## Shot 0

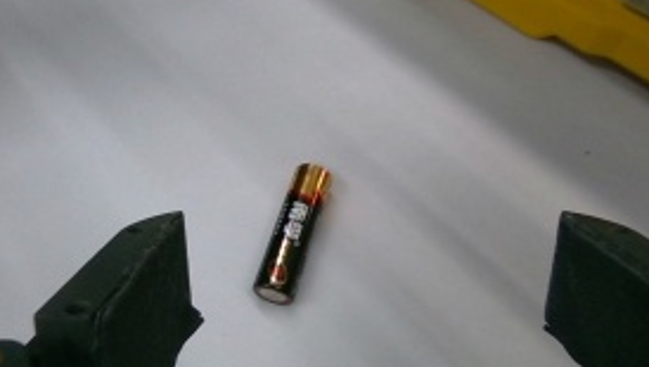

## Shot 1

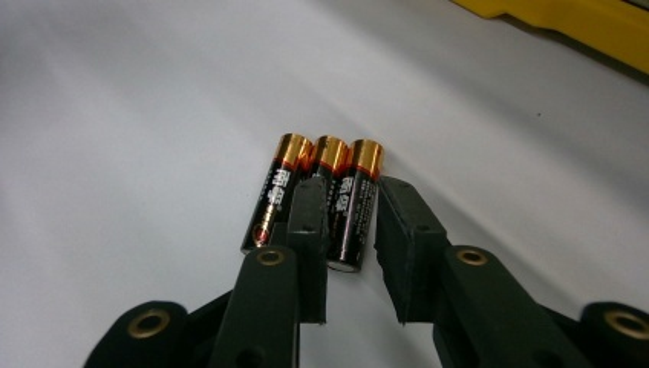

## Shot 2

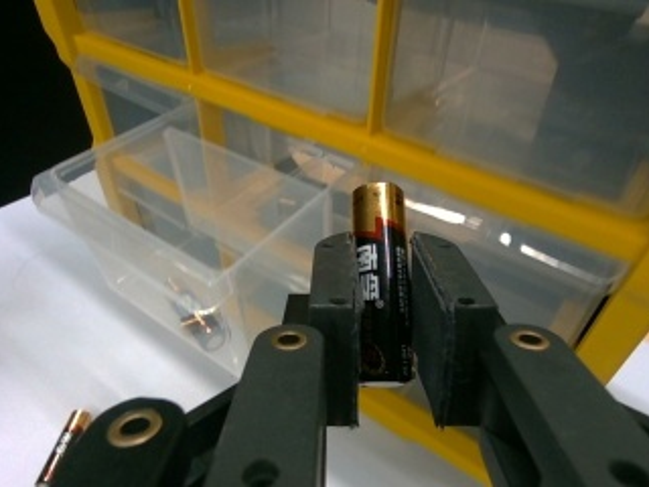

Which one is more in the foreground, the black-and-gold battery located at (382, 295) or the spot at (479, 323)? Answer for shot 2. spot at (479, 323)
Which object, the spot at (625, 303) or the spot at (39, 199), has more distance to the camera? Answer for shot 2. spot at (39, 199)
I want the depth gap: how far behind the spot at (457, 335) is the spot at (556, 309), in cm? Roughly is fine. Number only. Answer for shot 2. 12
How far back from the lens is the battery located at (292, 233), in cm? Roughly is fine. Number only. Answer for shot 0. 17
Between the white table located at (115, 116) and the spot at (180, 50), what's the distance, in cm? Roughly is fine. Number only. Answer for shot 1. 5
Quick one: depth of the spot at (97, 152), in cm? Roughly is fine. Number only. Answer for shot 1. 15
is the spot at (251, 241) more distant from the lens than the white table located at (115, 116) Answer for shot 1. no
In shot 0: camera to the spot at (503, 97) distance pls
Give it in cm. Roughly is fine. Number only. 21
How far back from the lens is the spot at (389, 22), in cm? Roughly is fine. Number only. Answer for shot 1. 18
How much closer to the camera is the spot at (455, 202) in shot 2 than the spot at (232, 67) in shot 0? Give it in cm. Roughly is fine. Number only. 4
